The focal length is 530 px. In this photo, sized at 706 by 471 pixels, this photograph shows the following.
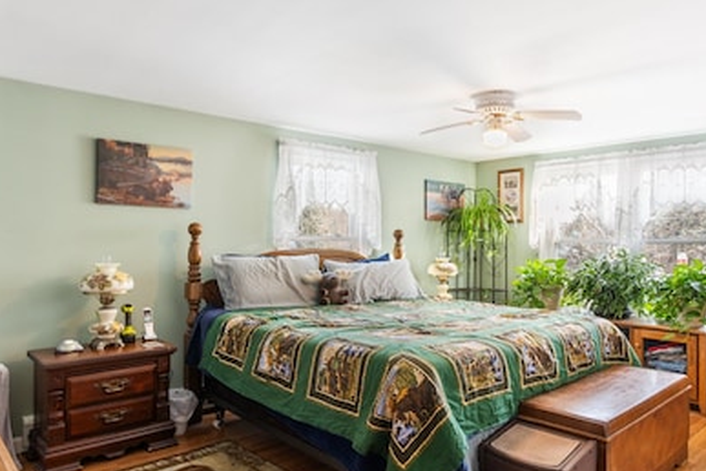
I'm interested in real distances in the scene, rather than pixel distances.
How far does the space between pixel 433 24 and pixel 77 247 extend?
8.64 ft

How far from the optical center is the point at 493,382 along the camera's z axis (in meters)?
2.44

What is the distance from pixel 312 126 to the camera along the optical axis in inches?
176

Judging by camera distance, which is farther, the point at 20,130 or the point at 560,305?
the point at 560,305

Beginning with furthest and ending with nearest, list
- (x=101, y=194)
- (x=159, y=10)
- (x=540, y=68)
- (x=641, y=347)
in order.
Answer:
(x=641, y=347), (x=101, y=194), (x=540, y=68), (x=159, y=10)

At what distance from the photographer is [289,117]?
4.17 metres

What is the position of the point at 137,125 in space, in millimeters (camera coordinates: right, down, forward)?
(-1484, -765, 3764)

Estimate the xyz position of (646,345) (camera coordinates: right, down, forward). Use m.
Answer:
(2.42, 0.91, 4.24)

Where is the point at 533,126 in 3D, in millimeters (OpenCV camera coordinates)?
(1509, -902, 4348)

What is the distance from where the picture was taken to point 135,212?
377cm

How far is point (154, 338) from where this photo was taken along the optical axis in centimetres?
356

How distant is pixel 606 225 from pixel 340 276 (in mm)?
2751

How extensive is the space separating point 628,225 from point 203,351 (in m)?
3.88

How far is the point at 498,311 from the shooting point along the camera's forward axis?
3.81 metres

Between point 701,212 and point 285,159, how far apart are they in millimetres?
3605

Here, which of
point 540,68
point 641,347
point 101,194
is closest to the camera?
point 540,68

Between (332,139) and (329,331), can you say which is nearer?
(329,331)

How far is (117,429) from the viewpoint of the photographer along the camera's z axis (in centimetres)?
319

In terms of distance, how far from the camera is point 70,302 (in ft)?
11.5

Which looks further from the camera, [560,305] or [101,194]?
[560,305]

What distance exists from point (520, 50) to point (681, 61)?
0.92m

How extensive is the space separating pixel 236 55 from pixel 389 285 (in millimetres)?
2227

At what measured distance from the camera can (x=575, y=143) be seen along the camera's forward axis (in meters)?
4.97
